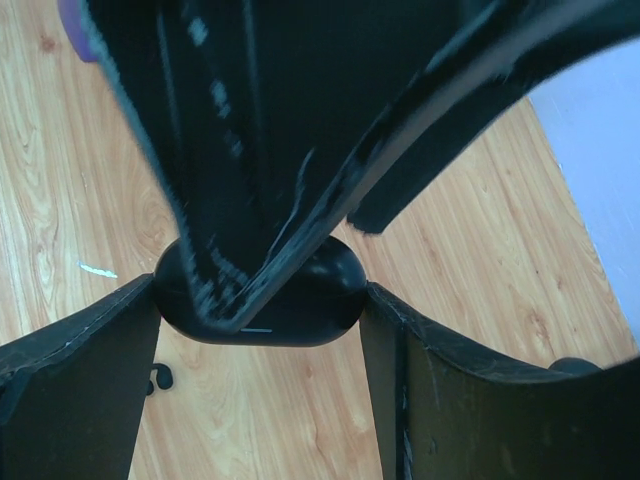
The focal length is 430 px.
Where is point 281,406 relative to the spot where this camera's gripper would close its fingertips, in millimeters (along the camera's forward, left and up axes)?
(218, 12, -125)

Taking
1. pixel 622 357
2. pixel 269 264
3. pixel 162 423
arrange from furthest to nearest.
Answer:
pixel 622 357
pixel 162 423
pixel 269 264

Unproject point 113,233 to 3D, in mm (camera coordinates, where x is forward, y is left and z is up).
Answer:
(340, 172, 5)

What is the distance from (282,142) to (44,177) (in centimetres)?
33.8

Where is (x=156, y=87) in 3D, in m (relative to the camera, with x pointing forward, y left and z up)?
(0.073, 0.029, 0.027)

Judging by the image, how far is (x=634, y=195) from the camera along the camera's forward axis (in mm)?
551

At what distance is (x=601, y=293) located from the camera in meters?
0.583

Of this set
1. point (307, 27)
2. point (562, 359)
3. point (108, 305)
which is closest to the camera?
point (307, 27)

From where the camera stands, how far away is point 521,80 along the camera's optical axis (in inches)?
5.37

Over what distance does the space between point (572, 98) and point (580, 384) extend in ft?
2.116

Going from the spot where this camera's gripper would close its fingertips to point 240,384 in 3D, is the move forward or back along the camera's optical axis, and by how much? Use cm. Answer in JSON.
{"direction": "forward", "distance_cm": 20.7}

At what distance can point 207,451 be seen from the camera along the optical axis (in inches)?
13.01

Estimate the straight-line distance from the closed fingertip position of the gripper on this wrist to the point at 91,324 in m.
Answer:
0.061

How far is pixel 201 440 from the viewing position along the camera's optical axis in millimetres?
331

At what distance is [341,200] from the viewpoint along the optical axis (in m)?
0.069

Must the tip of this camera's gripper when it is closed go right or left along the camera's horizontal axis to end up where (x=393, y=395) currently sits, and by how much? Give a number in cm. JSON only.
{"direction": "right", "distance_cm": 4.0}

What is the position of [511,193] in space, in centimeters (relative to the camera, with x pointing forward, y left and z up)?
(56.0, -23.7, 5.8)

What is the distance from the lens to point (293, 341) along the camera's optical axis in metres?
0.133

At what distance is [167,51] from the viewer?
6.9 centimetres

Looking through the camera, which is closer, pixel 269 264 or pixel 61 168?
pixel 269 264

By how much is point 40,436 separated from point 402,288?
404mm

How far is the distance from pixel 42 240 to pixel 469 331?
0.420m

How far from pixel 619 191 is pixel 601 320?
6.34 inches

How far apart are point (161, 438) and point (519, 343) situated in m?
0.390

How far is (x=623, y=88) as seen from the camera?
0.536 m

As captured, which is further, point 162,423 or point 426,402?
point 162,423

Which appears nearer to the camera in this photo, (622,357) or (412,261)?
(412,261)
